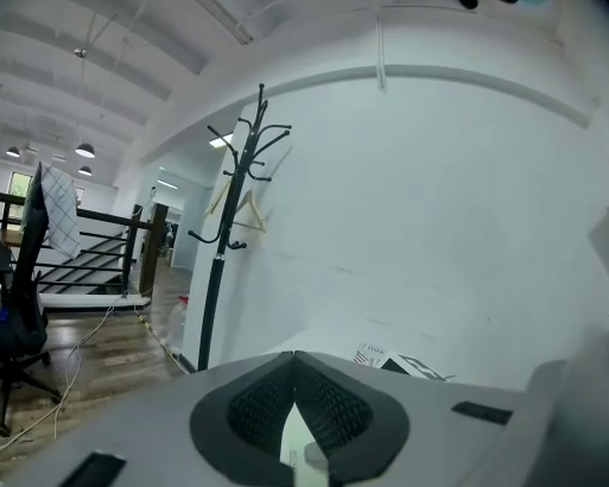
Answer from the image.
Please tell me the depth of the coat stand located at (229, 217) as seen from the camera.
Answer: The depth is 71 centimetres.
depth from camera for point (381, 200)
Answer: Around 69 centimetres.
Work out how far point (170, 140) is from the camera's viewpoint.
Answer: It's roughly 202 centimetres from the lens.
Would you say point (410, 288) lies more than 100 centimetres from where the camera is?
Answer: No.
